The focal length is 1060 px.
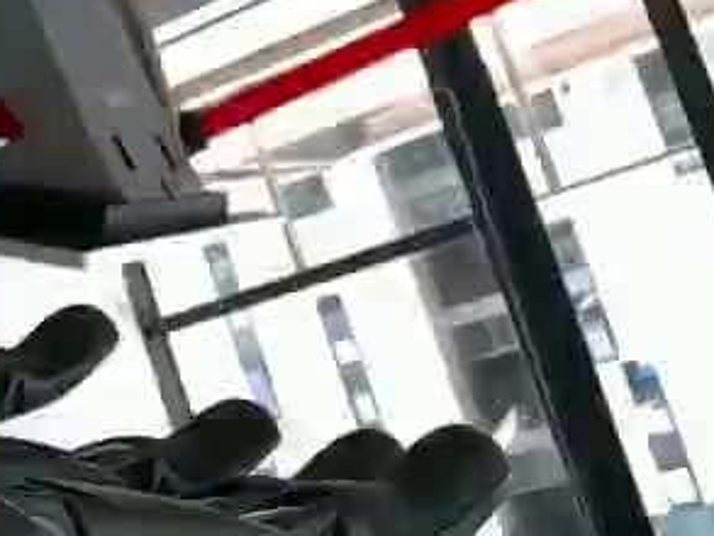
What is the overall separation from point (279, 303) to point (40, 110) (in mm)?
2535

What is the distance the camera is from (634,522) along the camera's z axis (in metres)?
3.293

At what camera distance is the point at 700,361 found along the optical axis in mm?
3257

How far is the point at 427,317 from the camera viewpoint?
349.7cm

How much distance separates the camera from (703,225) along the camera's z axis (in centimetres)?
322.6

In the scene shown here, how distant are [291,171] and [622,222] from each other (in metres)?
1.094

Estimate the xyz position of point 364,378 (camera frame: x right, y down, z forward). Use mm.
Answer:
(10, 363, 3576)

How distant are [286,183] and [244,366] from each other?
653mm

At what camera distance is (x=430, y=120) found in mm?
3459

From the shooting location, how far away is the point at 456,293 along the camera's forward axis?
11.367 ft

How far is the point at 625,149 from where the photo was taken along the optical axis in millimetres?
3273

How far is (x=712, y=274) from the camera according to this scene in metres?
3.226

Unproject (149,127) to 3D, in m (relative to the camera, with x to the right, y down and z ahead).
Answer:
(-0.252, -0.170, 1.248)

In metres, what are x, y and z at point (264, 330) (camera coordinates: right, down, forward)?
(-0.332, 0.211, 3.666)

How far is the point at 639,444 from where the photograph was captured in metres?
3.312
